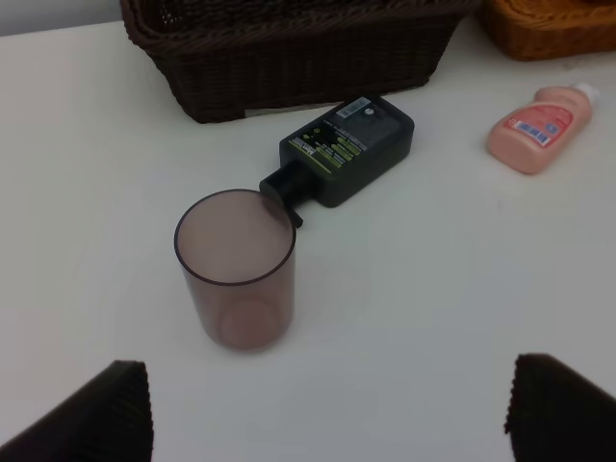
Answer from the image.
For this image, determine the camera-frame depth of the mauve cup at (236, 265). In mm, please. around 388 mm
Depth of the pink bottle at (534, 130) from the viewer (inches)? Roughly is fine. around 19 in
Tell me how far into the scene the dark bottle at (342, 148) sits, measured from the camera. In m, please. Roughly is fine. around 0.46 m
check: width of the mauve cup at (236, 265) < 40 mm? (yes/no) no
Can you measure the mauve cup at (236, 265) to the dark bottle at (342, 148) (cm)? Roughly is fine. around 13 cm
